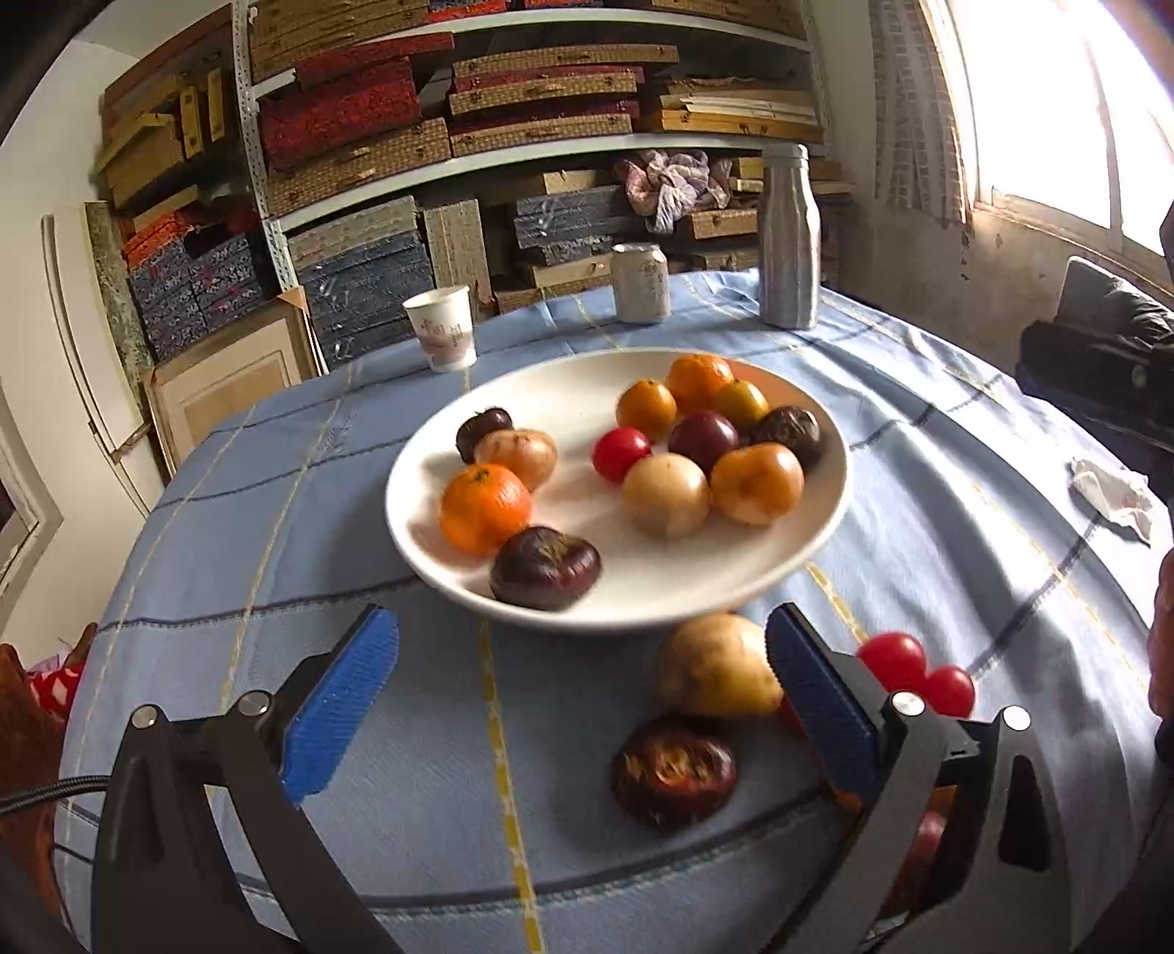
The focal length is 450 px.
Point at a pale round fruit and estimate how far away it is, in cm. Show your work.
Position in the image: (666, 492)
Edges: (621, 496), (710, 496)
Size in pixels = 710 − 621 = 89 px
True size ≈ 4.2 cm
Distance = focal length × true size ÷ size in pixels = 450 × 4.2 ÷ 89 = 21.2 cm
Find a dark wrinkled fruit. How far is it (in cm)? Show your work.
Position in the image: (544, 568)
Edges: (497, 555), (591, 586)
Size in pixels = √((591 − 497)² + (586 − 555)²) = 99 px
True size ≈ 4.1 cm
Distance = focal length × true size ÷ size in pixels = 450 × 4.1 ÷ 99 = 18.6 cm
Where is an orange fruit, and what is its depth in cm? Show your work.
Position in the image: (483, 501)
Edges: (446, 538), (518, 478)
Size in pixels = √((518 − 446)² + (538 − 478)²) = 94 px
True size ≈ 4.5 cm
Distance = focal length × true size ÷ size in pixels = 450 × 4.5 ÷ 94 = 21.5 cm
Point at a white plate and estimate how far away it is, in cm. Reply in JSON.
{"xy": [650, 581], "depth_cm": 19.4}
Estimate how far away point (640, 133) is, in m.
1.055
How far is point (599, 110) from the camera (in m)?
1.017
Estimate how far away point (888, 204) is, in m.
1.063
